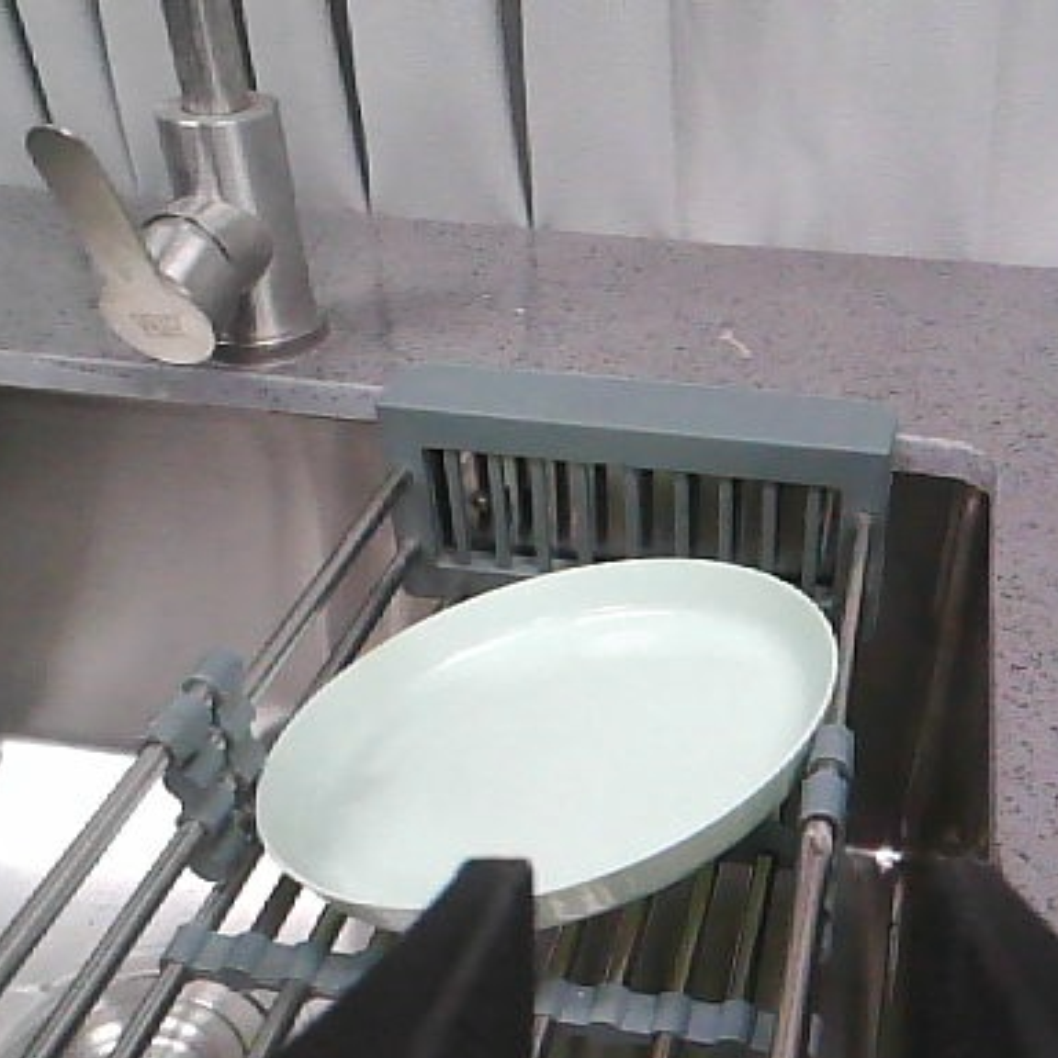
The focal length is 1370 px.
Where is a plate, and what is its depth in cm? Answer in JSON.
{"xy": [599, 723], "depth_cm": 44.8}
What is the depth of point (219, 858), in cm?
40.2
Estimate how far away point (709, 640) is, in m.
0.473
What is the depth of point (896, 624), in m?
0.512
